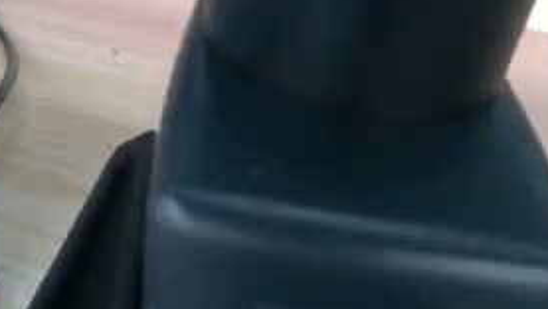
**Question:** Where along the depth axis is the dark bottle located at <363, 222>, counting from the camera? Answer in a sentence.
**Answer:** From where the picture was taken, the dark bottle located at <363, 222> is about 2.3 in away.

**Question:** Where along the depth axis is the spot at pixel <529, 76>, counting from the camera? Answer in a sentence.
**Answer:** From where the picture was taken, the spot at pixel <529, 76> is about 13.3 in away.

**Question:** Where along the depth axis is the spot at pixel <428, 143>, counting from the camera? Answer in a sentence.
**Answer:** From where the picture was taken, the spot at pixel <428, 143> is about 2.6 in away.

